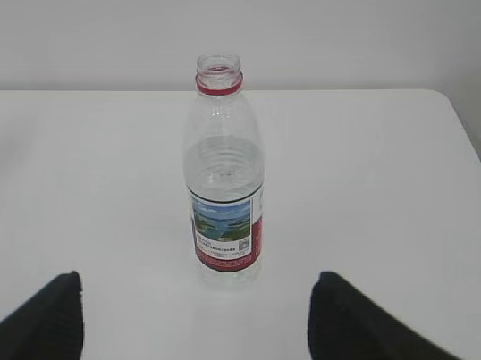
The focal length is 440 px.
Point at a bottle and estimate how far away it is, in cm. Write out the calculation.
Location: (223, 161)
Opposite edges: (183, 170), (263, 170)
Span in the image = 263 − 183 = 80 px
Physical span ≈ 6.0 cm
Distance = focal length × physical span / span in the image = 440 × 6.0 / 80 = 33.0 cm
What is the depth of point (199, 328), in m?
0.392
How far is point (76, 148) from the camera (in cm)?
58.5
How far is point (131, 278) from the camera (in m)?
0.435
